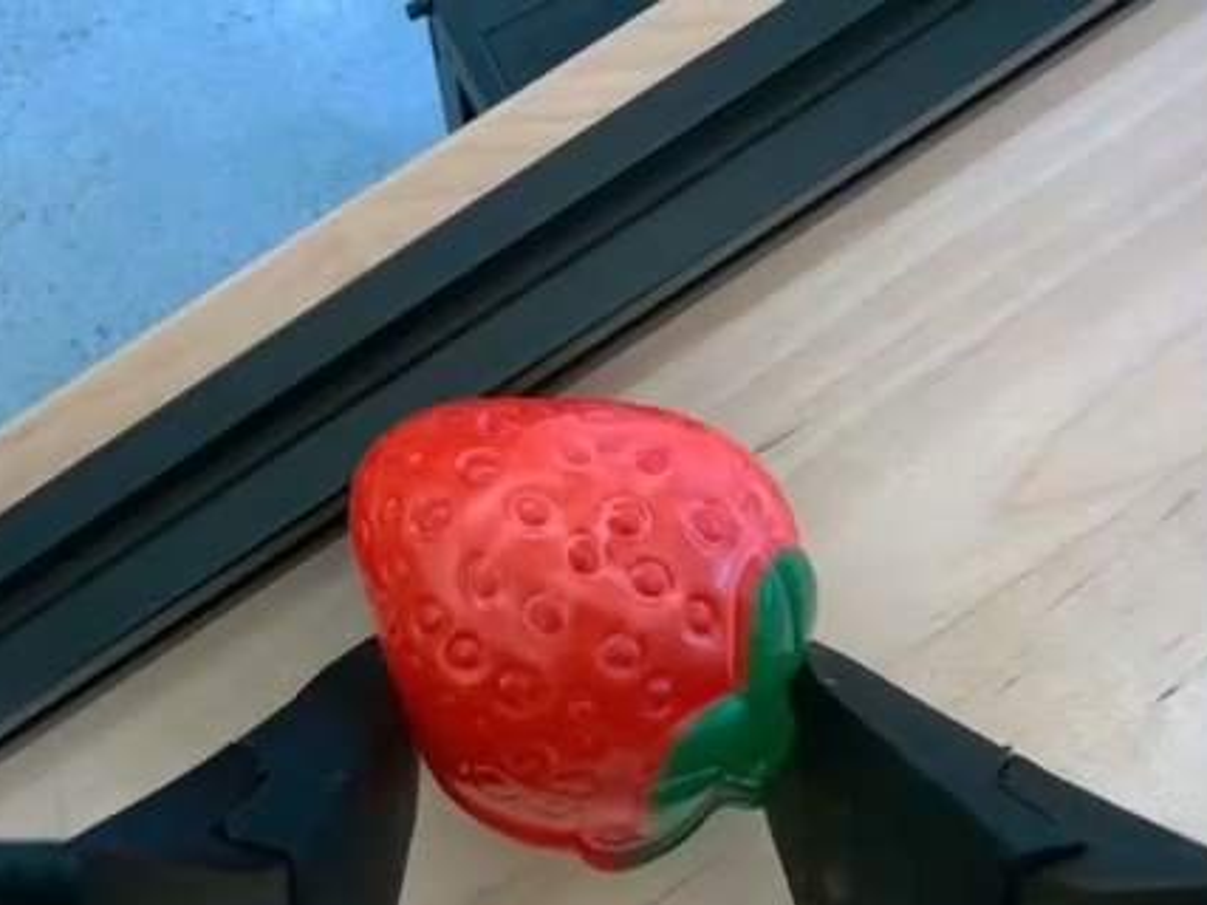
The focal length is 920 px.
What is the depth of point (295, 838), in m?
0.061
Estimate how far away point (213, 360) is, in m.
0.116
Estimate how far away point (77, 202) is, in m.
1.004
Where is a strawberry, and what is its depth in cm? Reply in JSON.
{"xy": [578, 629], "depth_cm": 7.8}
